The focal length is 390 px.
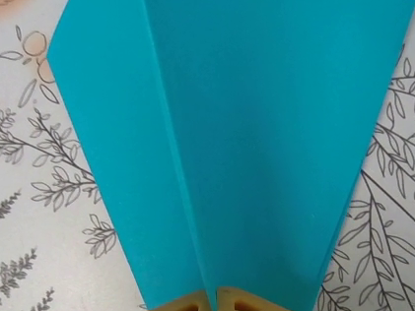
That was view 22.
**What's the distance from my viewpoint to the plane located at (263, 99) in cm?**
About 10.3 centimeters.

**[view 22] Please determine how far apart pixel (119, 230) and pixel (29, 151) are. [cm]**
About 3.8 centimeters.

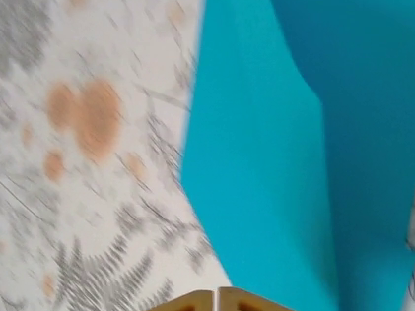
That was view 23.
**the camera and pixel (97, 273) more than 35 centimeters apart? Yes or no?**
No.

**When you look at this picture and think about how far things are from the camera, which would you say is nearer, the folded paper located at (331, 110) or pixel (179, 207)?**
The folded paper located at (331, 110).

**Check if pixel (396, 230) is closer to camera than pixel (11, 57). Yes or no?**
Yes.

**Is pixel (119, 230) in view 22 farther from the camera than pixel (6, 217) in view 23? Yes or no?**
No.

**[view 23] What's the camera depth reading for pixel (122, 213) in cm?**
About 20.6 centimeters.

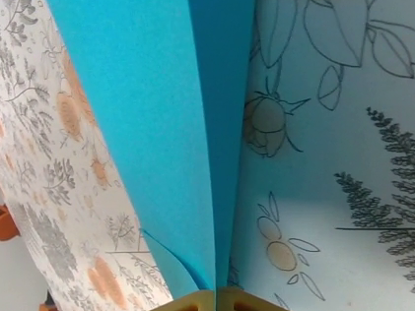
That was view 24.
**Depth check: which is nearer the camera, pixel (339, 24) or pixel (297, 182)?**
Pixel (339, 24).

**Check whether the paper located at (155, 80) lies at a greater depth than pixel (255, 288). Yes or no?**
No.

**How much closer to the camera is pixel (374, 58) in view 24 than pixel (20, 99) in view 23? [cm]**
20.9 centimeters.

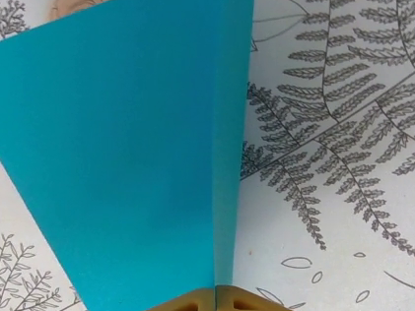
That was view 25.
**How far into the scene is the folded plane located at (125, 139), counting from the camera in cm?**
About 9.6 centimeters.

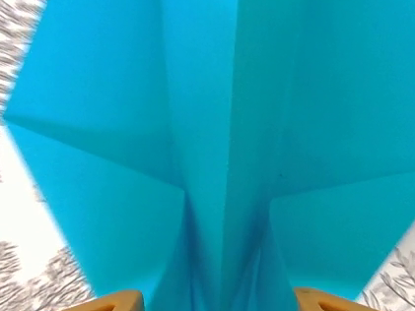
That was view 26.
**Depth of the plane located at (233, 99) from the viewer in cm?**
About 10.3 centimeters.

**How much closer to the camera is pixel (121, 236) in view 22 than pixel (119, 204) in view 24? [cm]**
11.2 centimeters.

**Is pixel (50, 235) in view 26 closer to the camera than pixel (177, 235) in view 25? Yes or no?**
No.

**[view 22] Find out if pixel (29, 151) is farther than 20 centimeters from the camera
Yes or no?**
No.

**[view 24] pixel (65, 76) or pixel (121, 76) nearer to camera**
Pixel (121, 76).

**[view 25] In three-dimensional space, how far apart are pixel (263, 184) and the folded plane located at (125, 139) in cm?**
About 5.1 centimeters.

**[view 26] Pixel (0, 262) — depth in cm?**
About 13.2 centimeters.

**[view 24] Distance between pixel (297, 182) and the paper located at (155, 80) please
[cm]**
About 4.9 centimeters.

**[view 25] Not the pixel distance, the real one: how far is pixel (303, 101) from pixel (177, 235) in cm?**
About 5.4 centimeters.

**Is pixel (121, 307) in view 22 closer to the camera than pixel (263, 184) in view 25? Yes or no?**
Yes.

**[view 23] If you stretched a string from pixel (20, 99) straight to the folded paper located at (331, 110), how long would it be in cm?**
About 23.9 centimeters.

